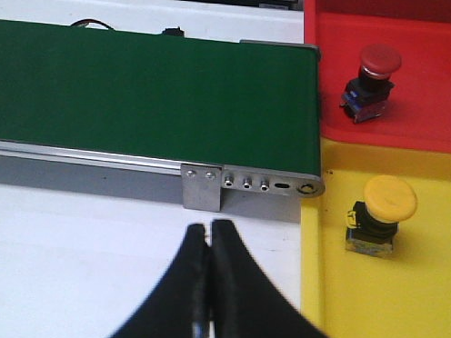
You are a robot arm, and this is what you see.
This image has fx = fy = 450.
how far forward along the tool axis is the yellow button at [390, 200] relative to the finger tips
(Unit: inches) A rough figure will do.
8

